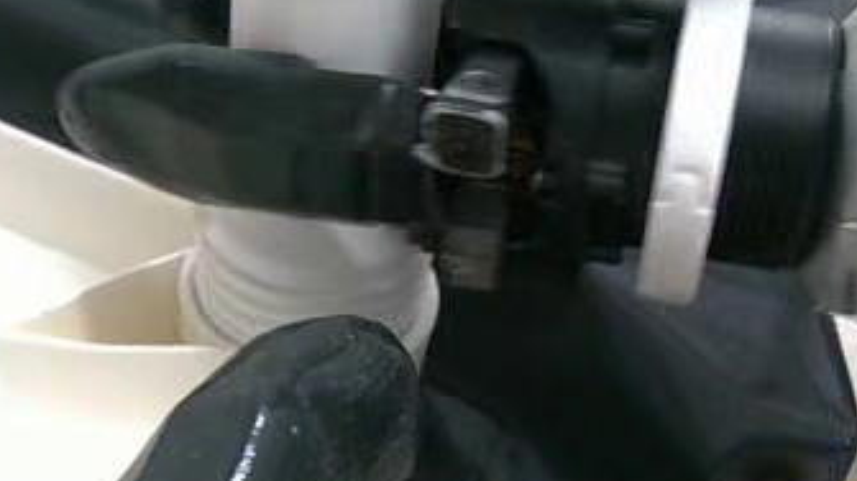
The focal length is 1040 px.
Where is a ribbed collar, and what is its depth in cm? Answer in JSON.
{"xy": [298, 277], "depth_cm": 18.2}
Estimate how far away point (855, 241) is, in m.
0.175
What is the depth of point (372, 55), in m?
0.164
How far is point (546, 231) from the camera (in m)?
0.176
